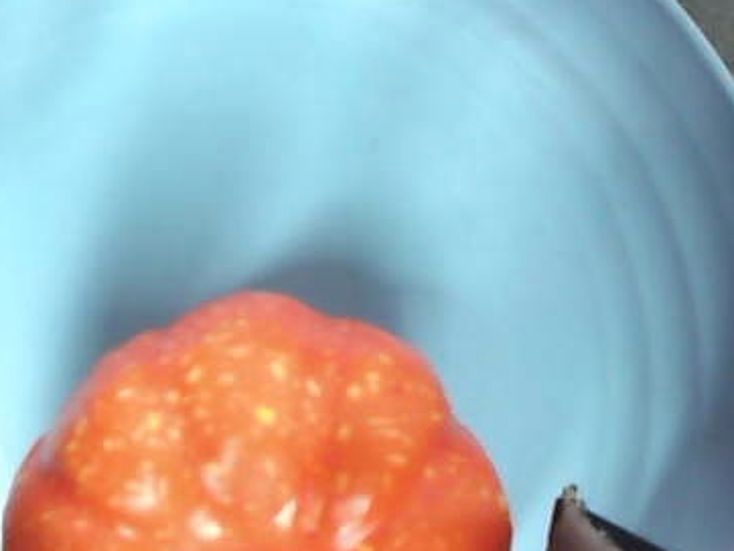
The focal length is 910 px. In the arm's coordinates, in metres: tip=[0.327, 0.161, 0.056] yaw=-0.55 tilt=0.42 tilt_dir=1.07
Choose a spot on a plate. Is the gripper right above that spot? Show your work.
Plate: at (47, 106)
Spot straight below the gripper: (232, 522)
Offset right in the image ≈ -0.036 m
Offset up in the image ≈ 0.073 m
Image right, in the arm's axes = (cos(yaw), sin(yaw)) = (cos(-0.55), sin(-0.55)) = (0.853, -0.523)
Image up, in the arm's axes = (-sin(yaw), cos(yaw)) = (0.523, 0.853)
Move = offset right * image right + offset up * image up = -0.036 * (0.853, -0.523) + 0.073 * (0.523, 0.853) = (0.007, 0.081) m
Target = tip + move = (0.327, 0.161) + (0.007, 0.081) = (0.334, 0.242) m
Length of the move = sqrt(0.007^2 + 0.081^2) = 0.081 m
Lined up (within 0.02 m)? 0.081 >= 0.02, so no
